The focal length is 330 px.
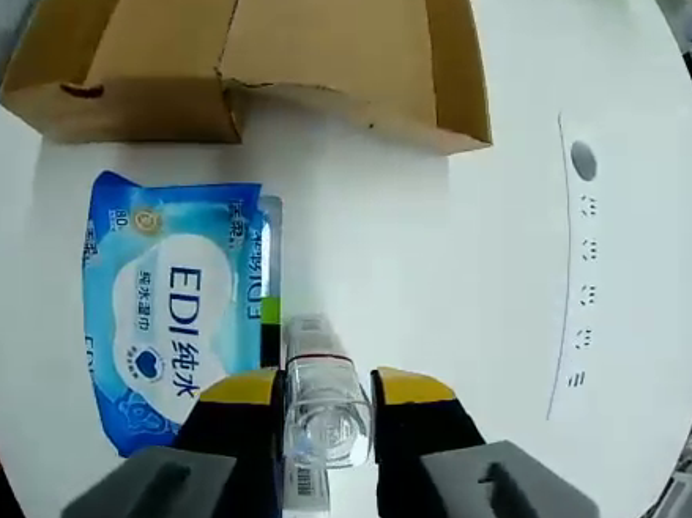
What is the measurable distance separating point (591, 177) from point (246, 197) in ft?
1.030

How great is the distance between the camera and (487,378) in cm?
23.3

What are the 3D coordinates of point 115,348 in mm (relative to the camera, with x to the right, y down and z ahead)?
(-131, 56, 153)

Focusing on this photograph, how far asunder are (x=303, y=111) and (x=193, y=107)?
0.086 metres

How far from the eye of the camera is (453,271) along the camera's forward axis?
0.747 ft

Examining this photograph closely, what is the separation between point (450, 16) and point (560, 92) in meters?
0.149

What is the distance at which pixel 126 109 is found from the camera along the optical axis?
0.137m

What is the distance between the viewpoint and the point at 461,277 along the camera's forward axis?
22.9 cm

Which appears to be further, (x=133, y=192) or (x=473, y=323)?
(x=473, y=323)

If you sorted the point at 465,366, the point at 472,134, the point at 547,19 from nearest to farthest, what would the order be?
the point at 472,134 < the point at 465,366 < the point at 547,19

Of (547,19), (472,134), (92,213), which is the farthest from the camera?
(547,19)

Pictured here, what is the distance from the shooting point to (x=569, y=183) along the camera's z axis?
25.0 cm

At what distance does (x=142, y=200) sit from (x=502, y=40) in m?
0.329

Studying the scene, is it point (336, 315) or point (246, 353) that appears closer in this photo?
point (246, 353)

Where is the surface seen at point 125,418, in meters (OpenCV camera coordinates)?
(-0.132, 0.103, 0.154)

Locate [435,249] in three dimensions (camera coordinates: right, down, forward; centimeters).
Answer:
(6.2, -0.6, 22.5)

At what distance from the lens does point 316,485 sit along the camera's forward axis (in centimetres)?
17.4

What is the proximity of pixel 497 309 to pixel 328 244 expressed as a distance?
138 mm

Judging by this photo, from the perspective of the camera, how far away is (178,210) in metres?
0.159

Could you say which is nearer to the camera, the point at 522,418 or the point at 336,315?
the point at 336,315

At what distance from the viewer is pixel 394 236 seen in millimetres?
220

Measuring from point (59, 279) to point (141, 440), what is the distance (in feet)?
0.433

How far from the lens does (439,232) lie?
226 millimetres
